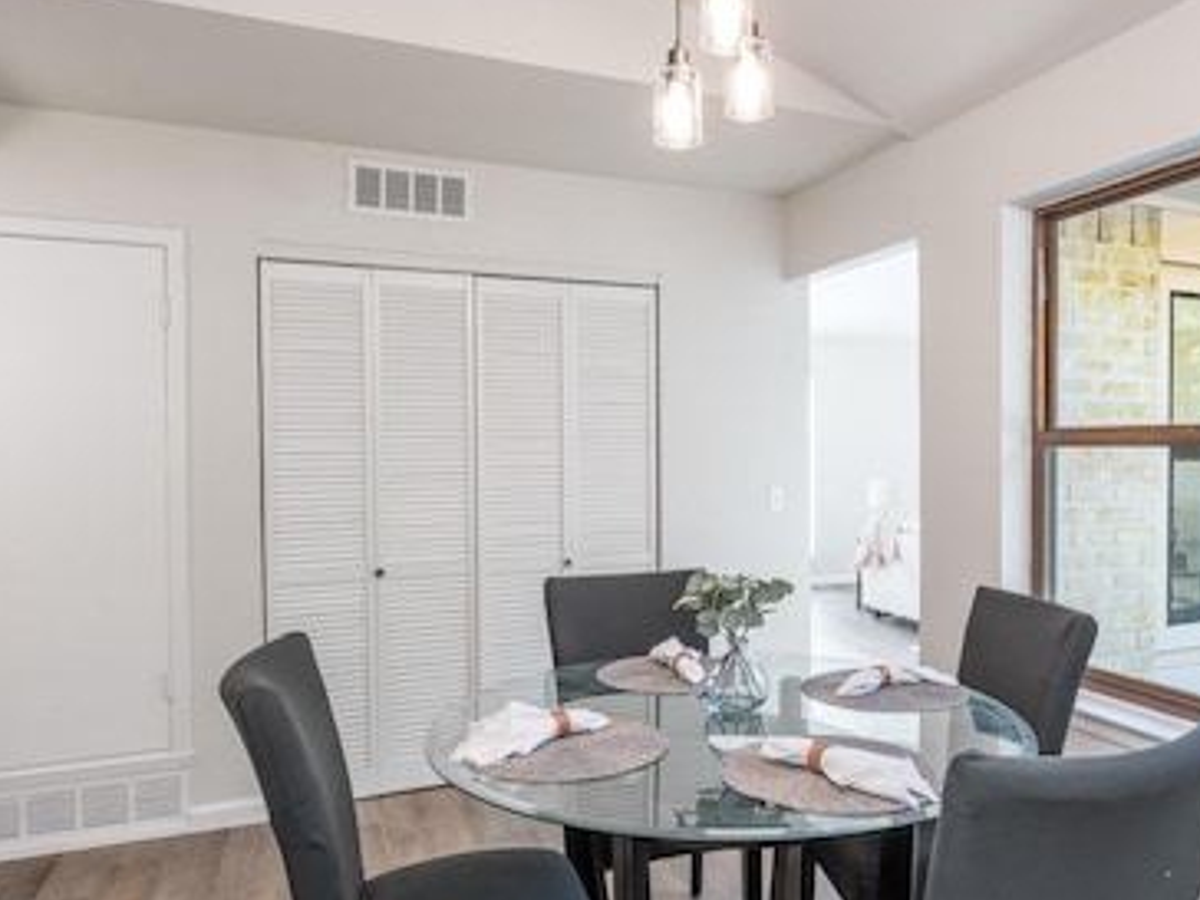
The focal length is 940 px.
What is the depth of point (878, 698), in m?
2.21
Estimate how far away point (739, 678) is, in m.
2.19
